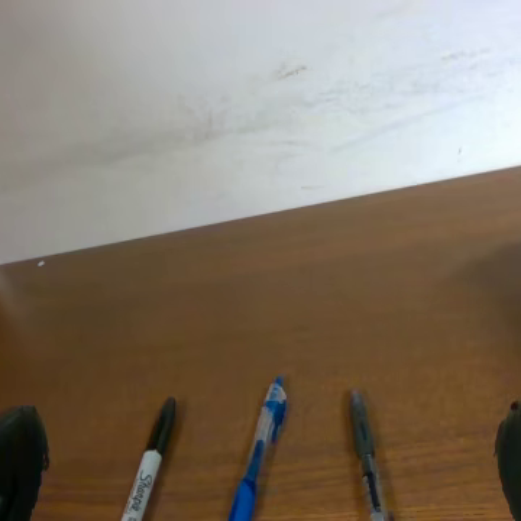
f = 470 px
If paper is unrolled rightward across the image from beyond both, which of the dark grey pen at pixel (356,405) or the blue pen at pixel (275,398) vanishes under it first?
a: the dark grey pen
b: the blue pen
b
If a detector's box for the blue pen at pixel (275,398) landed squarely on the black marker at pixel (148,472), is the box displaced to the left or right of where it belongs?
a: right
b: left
b
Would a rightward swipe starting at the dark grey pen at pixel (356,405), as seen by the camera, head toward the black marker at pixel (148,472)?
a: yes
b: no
b
